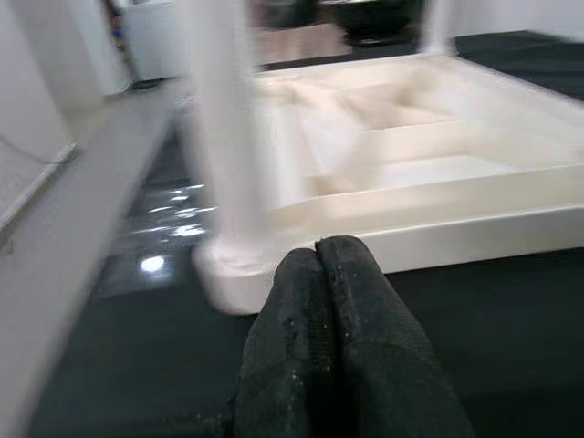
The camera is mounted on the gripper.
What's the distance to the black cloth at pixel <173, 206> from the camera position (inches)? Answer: 13.1 inches
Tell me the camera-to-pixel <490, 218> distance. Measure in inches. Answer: 8.4 inches
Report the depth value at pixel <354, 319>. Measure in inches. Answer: 2.6 inches
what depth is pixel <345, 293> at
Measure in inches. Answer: 2.8 inches
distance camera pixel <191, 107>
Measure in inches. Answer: 6.5 inches
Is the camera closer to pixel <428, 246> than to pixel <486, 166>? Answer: yes
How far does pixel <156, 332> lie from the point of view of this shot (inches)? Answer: 8.5 inches
